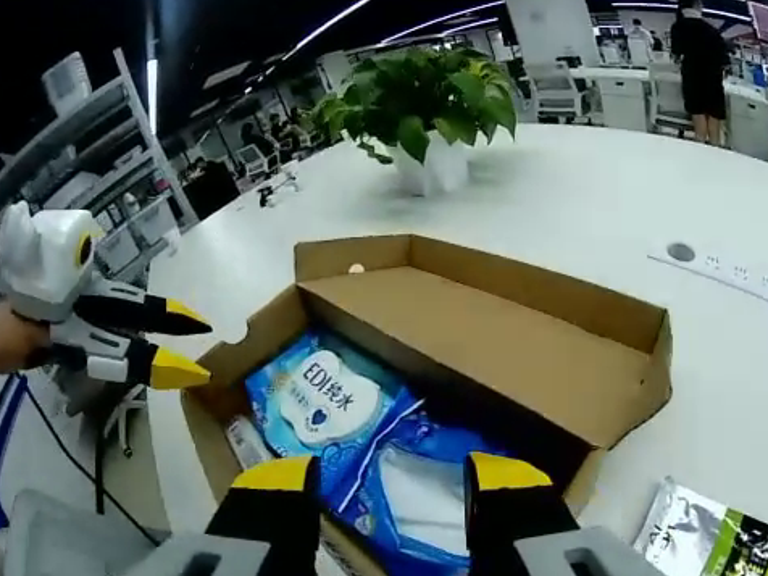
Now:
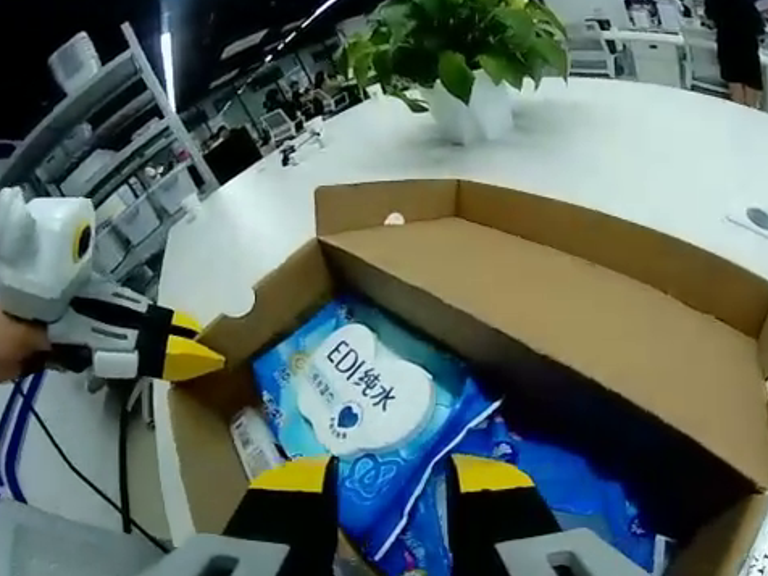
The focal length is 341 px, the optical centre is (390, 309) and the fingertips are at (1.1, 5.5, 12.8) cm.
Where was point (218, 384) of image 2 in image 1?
[219, 398]
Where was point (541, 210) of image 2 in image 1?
[474, 261]
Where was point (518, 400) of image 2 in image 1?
[437, 400]
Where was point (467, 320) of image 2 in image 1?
[404, 348]
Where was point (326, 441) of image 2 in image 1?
[303, 435]
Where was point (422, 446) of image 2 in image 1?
[371, 433]
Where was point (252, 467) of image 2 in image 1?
[245, 457]
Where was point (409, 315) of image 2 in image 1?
[364, 344]
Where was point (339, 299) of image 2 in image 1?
[312, 332]
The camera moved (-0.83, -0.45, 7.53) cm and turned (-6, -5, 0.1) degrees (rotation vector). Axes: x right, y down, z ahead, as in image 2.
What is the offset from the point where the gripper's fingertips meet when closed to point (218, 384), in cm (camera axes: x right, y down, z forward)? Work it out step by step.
In image 1: (219, 398)
Lens distortion: too large to triangulate
Depth ≈ 23.6 cm
Right of the camera ≈ -13.3 cm
Down from the camera ≈ 5.9 cm
Offset = (right, down, depth) − fingertips = (-13.3, 5.9, 23.6) − (1.1, 5.5, 12.8) = (-14.4, 0.4, 10.8) cm
If I closed now, would that point be between the fingertips? no
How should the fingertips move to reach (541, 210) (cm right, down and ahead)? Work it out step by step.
In image 1: (474, 261)
Lens distortion: too large to triangulate
Depth ≈ 24.9 cm
Right of the camera ≈ 12.3 cm
Down from the camera ≈ -8.0 cm
Offset = (right, down, depth) − fingertips = (12.3, -8.0, 24.9) − (1.1, 5.5, 12.8) = (11.2, -13.5, 12.1) cm
If I closed now, would that point be between the fingertips? no
